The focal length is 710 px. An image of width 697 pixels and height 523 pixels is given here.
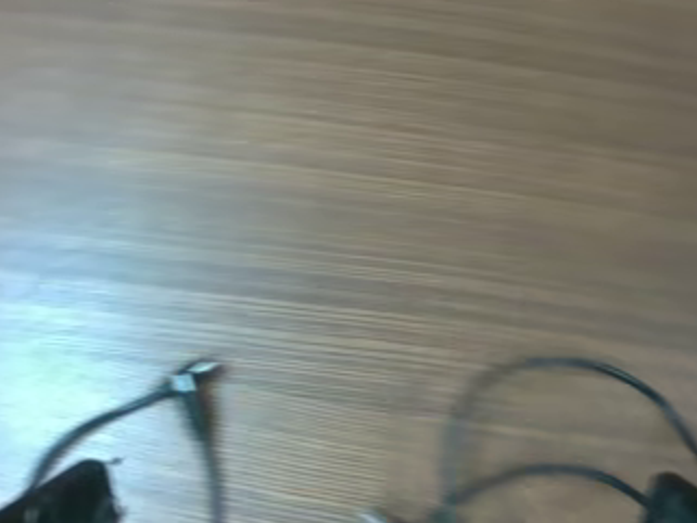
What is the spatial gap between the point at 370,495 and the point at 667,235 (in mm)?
184

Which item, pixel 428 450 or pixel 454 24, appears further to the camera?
pixel 454 24

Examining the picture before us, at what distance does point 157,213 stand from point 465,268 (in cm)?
14.8

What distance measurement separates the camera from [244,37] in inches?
14.68

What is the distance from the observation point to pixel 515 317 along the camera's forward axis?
0.316 meters

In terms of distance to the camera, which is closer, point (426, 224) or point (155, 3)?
point (426, 224)

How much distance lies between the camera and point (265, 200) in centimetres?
34.0

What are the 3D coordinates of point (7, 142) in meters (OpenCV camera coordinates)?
(-0.168, -0.059, 0.356)

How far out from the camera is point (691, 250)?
32.5 centimetres

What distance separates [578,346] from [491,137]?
0.365 ft

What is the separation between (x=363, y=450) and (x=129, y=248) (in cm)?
14.3

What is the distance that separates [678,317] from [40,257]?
0.296m

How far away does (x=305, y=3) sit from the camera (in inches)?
14.95

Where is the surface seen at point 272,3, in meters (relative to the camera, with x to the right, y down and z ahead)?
(-0.040, -0.139, 0.380)

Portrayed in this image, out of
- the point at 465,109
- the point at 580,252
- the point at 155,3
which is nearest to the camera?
the point at 580,252

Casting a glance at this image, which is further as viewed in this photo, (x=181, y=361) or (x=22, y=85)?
(x=22, y=85)

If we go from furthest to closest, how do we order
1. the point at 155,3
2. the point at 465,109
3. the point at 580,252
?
the point at 155,3, the point at 465,109, the point at 580,252

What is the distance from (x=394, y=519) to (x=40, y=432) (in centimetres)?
15.4

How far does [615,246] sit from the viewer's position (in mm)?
326

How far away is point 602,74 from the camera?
1.179ft

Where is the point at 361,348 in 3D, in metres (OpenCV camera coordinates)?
(0.006, 0.039, 0.314)

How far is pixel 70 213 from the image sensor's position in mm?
341

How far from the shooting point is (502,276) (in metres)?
0.323
